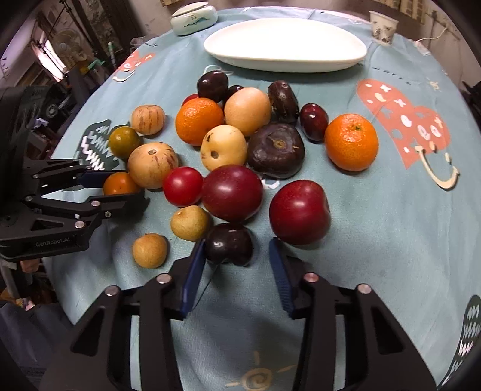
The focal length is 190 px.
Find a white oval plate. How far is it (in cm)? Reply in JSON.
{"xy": [269, 44], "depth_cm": 22.8}
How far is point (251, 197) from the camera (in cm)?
11.2
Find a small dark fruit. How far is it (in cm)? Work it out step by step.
Pixel: (229, 241)
Endpoints: (205, 242), (252, 245)
Span in the image = √((252 − 205)² + (245 − 242)²) = 47 px
Physical span ≈ 3.0 cm
Distance = focal length × physical span ÷ span in the image = 190 × 3.0 ÷ 47 = 12.1 cm
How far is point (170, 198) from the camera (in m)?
0.136
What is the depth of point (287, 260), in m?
0.091
